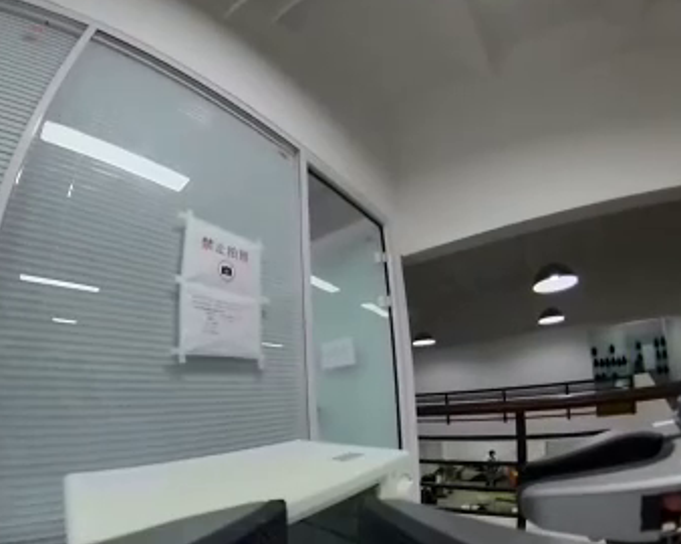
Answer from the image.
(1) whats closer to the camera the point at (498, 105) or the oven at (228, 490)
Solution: The oven at (228, 490)
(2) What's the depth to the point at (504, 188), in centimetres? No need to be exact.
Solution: ~203 centimetres
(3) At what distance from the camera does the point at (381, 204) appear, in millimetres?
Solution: ~2263 millimetres
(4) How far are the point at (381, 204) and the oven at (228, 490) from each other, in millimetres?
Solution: ~2188 millimetres
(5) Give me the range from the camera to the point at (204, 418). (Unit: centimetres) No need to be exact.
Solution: ~76 centimetres
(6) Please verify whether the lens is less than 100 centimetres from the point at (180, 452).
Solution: Yes
